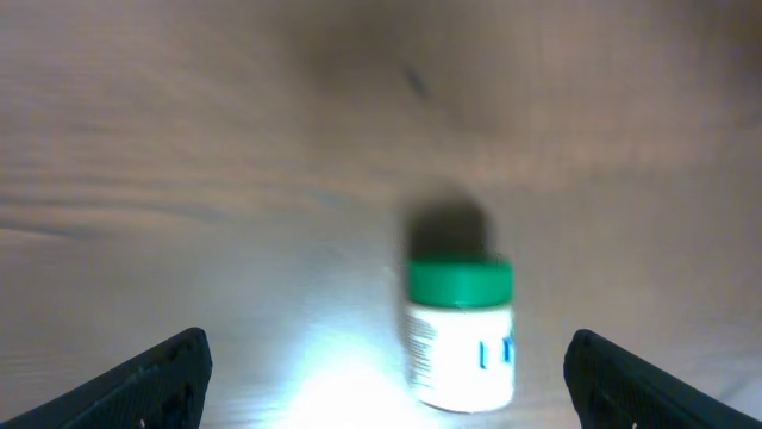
the round green lid width (real) (cm) ... 3
the round green lid estimated length (cm) ... 6
the round green lid depth value (cm) ... 21
